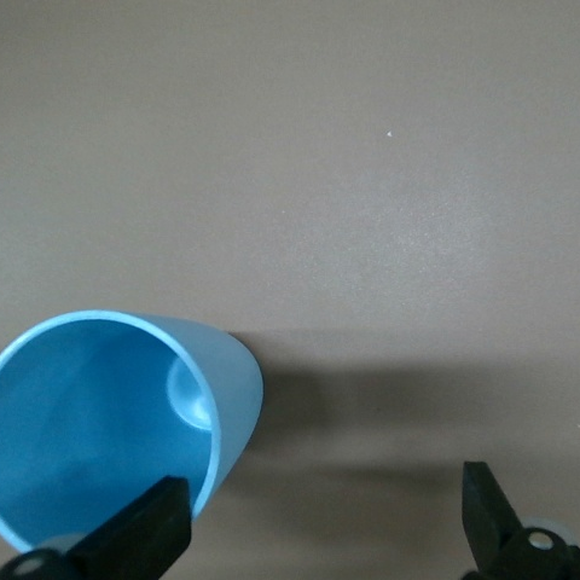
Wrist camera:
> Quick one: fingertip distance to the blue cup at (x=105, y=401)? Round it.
Distance is 10 cm.
